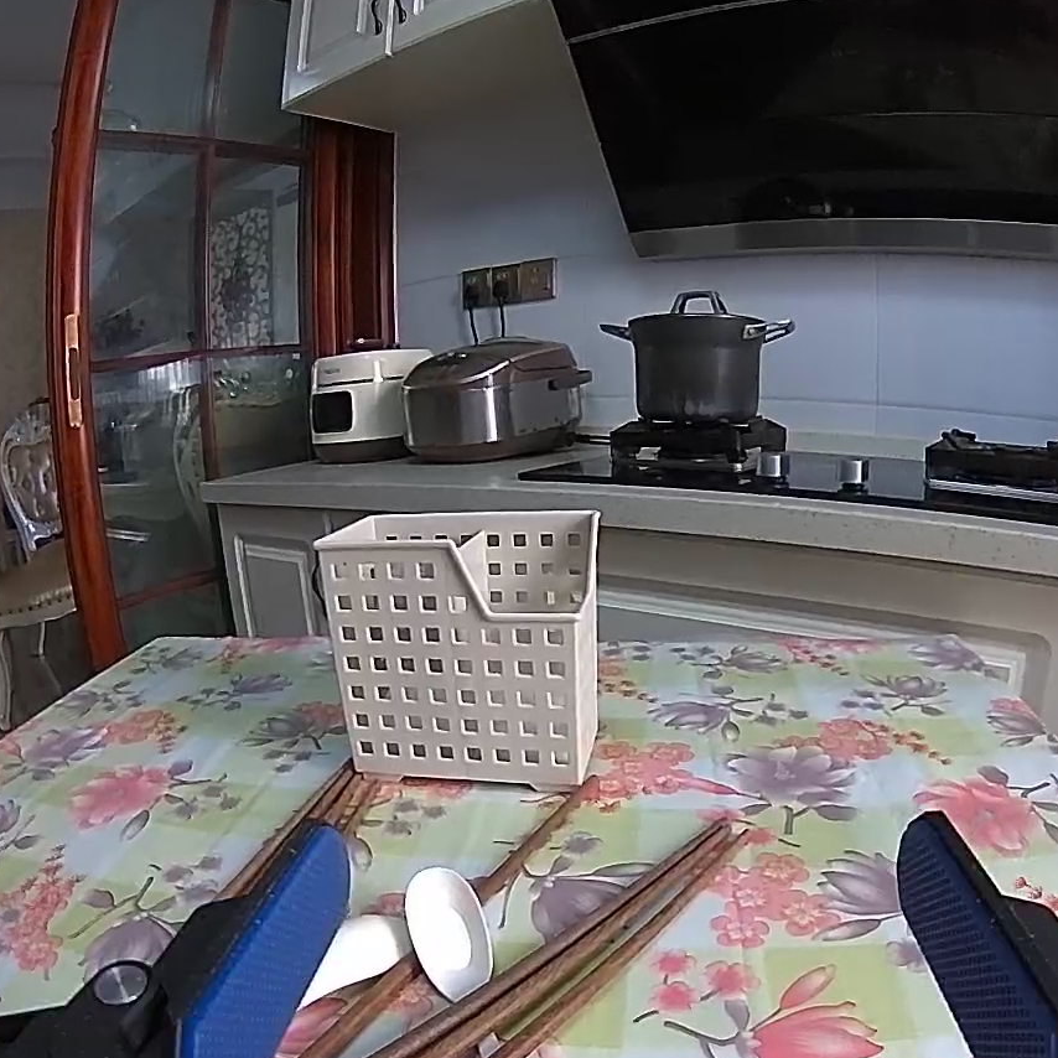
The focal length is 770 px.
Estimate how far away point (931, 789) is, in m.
0.42
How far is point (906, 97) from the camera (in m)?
0.88
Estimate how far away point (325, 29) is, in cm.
116.5
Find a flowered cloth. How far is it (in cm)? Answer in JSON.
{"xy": [869, 751], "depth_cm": 47.6}
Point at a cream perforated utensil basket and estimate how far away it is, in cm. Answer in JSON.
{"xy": [466, 652], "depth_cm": 40.8}
